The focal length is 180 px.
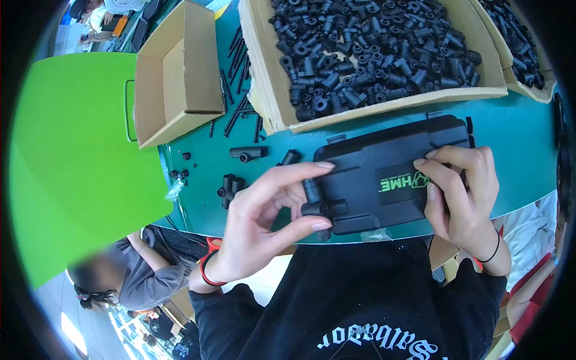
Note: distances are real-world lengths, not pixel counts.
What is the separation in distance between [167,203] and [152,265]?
435 millimetres

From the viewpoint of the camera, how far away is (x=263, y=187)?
139mm

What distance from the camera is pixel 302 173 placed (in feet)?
0.45

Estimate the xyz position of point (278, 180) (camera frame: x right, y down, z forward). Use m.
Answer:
(-0.010, 0.004, 0.139)

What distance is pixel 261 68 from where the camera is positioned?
14.5cm

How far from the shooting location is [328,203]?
0.18 m

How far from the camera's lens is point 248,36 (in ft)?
0.46

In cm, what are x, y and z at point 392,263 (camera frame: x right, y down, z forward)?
(16.9, 14.8, 25.0)

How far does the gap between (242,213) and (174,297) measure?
28.55 inches

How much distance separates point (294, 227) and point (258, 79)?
0.437 feet

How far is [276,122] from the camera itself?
152 millimetres

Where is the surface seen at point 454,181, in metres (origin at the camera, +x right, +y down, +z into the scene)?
(0.113, 0.004, 0.090)

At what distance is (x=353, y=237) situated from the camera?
21.0 cm

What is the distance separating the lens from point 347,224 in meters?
0.17

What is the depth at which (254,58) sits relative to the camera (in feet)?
0.47

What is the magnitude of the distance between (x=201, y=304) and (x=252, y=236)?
24.0 cm

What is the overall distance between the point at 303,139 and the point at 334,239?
13.0cm
